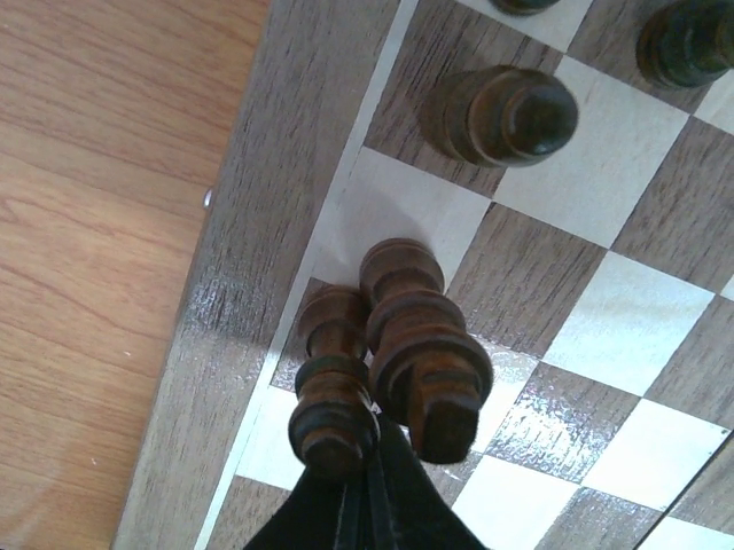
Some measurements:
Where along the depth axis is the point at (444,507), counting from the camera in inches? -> 2.2
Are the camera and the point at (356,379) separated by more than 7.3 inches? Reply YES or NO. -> NO
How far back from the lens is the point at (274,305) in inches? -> 4.1
